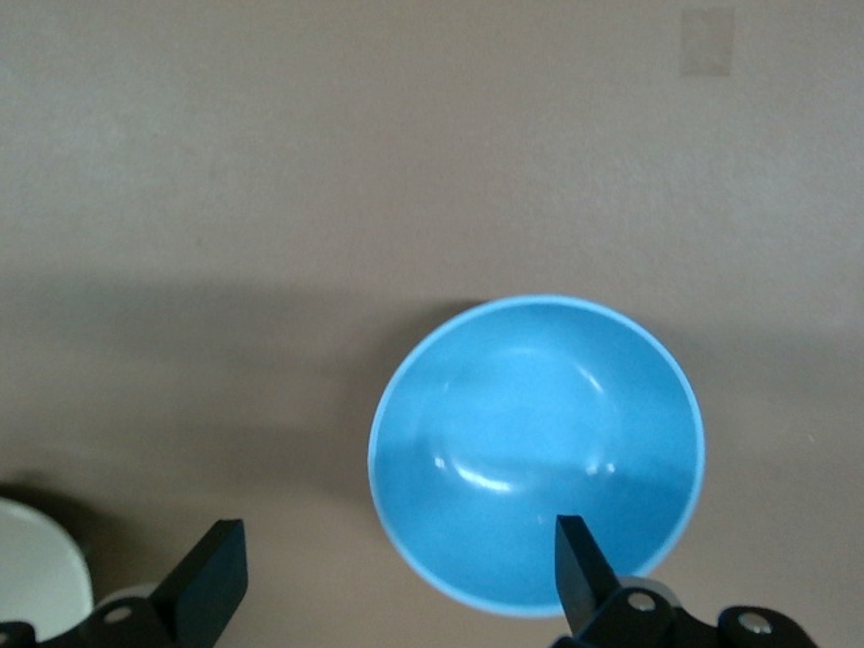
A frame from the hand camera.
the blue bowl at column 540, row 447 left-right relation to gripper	right
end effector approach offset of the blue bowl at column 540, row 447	9.0 centimeters
